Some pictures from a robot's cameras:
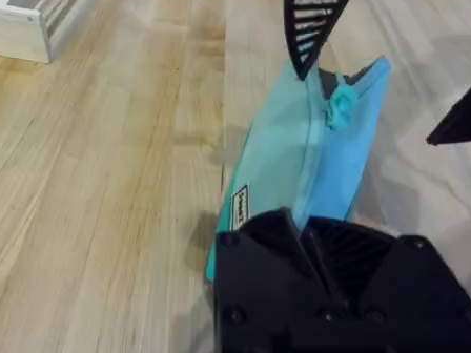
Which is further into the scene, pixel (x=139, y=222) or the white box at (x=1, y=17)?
white box at (x=1, y=17)
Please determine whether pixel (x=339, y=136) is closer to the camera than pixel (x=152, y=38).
yes
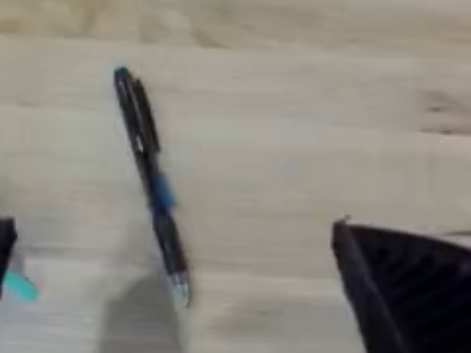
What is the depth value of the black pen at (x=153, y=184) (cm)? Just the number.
41.4
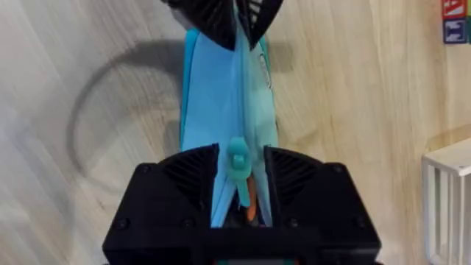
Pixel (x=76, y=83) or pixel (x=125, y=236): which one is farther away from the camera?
pixel (x=76, y=83)
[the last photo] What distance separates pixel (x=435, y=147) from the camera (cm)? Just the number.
36.7
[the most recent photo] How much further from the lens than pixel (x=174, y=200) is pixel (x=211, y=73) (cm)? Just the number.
10.0
